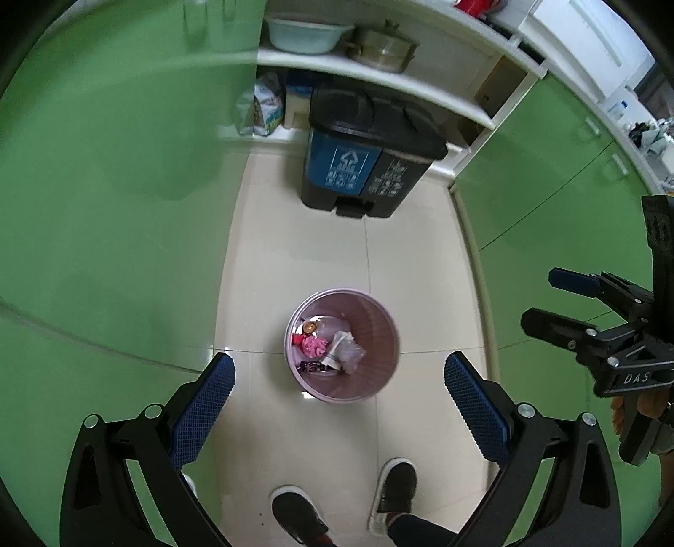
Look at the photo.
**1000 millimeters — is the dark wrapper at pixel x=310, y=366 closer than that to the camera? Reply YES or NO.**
YES

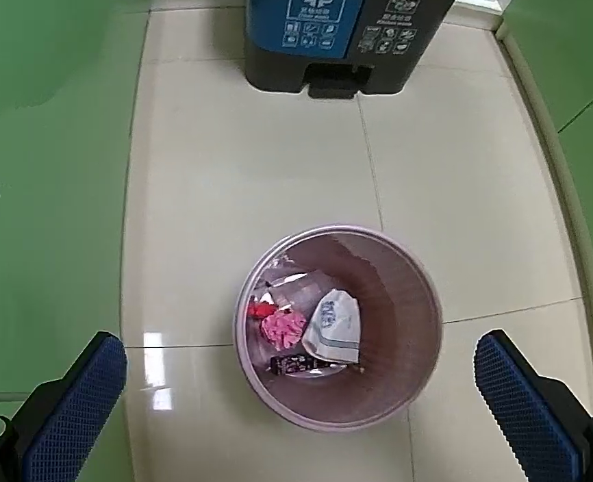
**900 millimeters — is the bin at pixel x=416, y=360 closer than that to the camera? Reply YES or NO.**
YES

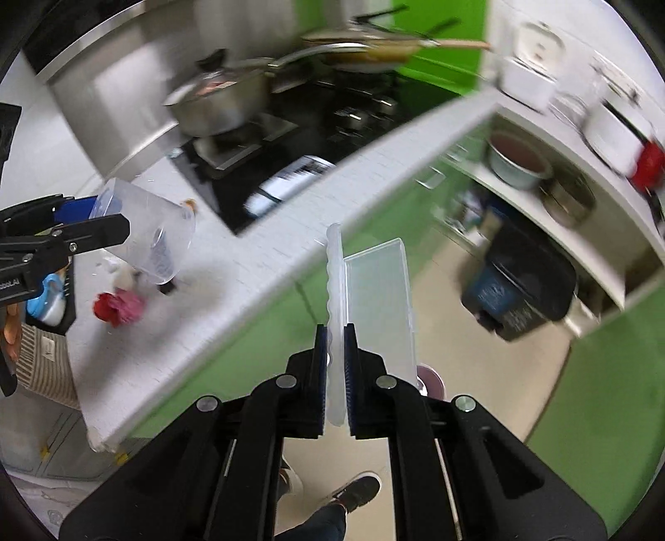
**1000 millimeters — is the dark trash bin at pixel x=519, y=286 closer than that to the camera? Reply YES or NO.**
YES

